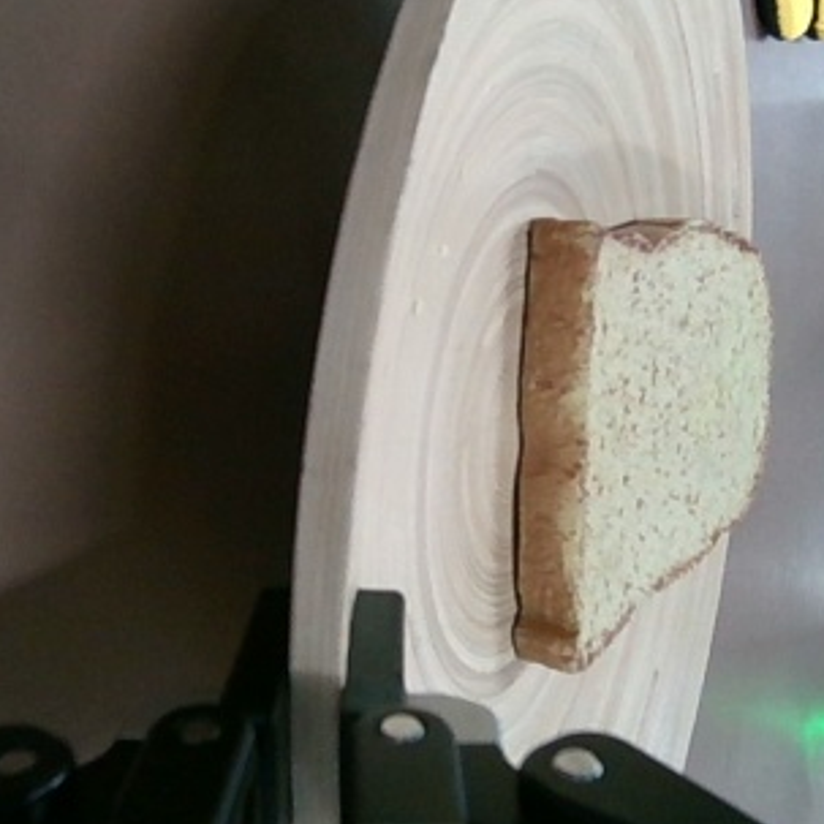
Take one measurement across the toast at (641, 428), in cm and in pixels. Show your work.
Real size ≈ 10.7 cm
Edges: (634, 610), (650, 221)
Size in pixels = √((650 - 634)² + (610 - 221)²) = 389 px
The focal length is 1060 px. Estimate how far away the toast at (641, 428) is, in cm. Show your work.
Depth = focal length × real size / size in pixels = 1060 × 10.7 / 389 = 29.2 cm
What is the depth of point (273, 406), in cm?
22.3
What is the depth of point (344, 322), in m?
0.142
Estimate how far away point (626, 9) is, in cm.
27.2
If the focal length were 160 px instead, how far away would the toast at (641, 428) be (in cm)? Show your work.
Depth = focal length × real size / size in pixels = 160 × 10.7 / 389 = 4.4 cm
